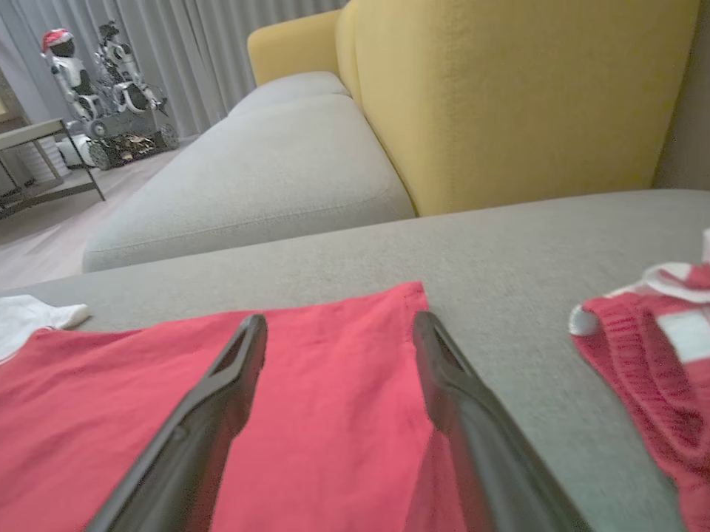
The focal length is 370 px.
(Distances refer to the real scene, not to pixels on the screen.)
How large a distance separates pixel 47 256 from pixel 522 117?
184.3 centimetres

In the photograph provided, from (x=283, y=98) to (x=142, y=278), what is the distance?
1511 millimetres

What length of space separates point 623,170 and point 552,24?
8.40 inches

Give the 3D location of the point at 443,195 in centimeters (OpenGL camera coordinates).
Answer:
(12.2, 9.7, -52.2)

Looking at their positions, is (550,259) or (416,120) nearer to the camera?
(550,259)

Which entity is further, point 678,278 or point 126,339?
point 126,339

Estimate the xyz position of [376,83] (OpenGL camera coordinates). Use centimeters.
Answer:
(4.8, 41.6, -86.6)

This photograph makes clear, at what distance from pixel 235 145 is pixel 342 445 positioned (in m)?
0.830

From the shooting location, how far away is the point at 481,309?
23.0 centimetres

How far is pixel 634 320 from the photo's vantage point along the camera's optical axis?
163 mm

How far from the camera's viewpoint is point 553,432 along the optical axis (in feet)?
0.518

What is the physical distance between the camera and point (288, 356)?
209mm

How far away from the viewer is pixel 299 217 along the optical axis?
1.794 feet

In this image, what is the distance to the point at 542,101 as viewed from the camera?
438 millimetres

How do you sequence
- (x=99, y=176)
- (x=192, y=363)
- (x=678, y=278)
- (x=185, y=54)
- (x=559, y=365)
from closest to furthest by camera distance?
(x=678, y=278) → (x=559, y=365) → (x=192, y=363) → (x=99, y=176) → (x=185, y=54)

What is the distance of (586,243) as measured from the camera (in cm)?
28.9

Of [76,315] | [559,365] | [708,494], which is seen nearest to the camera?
[708,494]

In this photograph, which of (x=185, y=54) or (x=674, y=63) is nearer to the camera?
(x=674, y=63)

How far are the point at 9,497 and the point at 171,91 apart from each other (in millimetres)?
3879

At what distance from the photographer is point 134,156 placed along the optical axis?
9.520 ft

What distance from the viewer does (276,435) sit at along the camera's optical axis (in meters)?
0.168

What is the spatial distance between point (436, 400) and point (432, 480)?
0.262 feet

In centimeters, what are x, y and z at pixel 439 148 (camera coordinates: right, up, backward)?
(11.0, 15.3, -49.6)
